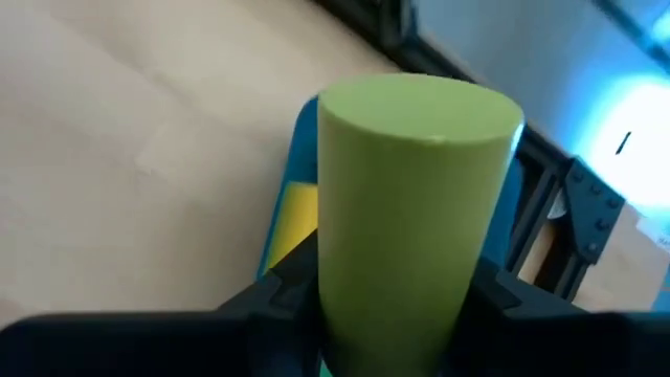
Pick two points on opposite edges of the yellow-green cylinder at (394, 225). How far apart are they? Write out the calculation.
Physical size ~ 3.2 cm
Opposite edges: (318, 225), (489, 225)
Size in the image = 489 - 318 = 171 px
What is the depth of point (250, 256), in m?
0.214
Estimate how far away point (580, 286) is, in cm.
28.5
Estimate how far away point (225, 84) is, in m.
0.211
